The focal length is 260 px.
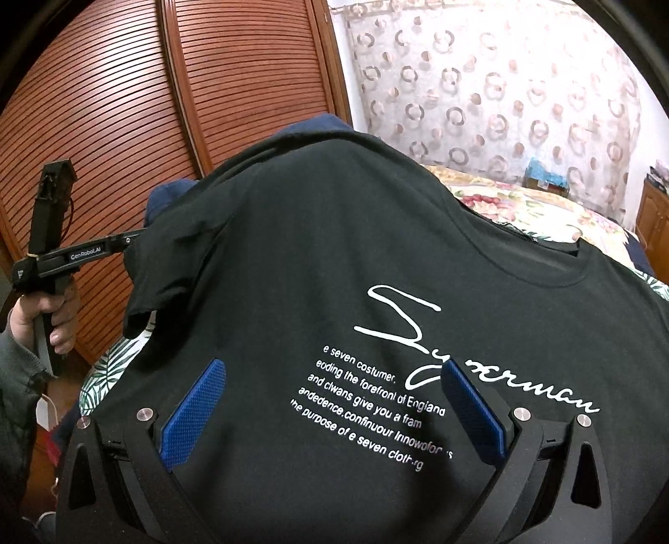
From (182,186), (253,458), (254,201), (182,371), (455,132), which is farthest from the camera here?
(455,132)

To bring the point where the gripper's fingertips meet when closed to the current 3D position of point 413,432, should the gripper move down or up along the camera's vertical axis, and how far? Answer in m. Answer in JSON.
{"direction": "down", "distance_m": 0.047}

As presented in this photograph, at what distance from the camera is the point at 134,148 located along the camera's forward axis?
1.655 feet

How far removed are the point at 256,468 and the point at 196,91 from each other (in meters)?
0.902

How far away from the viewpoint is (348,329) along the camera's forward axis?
19.1cm

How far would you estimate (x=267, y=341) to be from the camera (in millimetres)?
198

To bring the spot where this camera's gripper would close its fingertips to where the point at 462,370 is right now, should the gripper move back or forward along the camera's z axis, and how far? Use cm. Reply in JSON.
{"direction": "back", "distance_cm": 3.5}

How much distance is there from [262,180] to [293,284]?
0.388ft

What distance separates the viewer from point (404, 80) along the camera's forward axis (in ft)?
4.580

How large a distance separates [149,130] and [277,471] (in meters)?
0.848

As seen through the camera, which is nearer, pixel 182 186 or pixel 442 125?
pixel 182 186

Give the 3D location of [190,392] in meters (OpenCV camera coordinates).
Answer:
(-0.052, 0.037, 0.081)

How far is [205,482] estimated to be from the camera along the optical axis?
0.396 feet

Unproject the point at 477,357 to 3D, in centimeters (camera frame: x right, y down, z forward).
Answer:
(10.2, 4.7, 16.0)

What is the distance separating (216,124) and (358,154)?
674 mm

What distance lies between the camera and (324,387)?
166mm

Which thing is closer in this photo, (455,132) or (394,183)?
(394,183)

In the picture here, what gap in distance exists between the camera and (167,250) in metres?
0.208

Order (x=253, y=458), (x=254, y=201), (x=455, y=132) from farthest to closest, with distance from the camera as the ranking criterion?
(x=455, y=132)
(x=254, y=201)
(x=253, y=458)

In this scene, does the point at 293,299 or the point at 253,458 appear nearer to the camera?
the point at 253,458

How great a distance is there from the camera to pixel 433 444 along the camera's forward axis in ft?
0.407

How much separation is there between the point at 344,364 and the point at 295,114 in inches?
41.51

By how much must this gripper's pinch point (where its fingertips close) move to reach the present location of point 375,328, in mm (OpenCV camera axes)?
(31, -8, 60)

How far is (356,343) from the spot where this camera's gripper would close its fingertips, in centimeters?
5.7

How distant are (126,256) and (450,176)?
51.54 inches

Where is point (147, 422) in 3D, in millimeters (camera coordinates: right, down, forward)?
(-59, 42, 61)

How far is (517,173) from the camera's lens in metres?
1.333
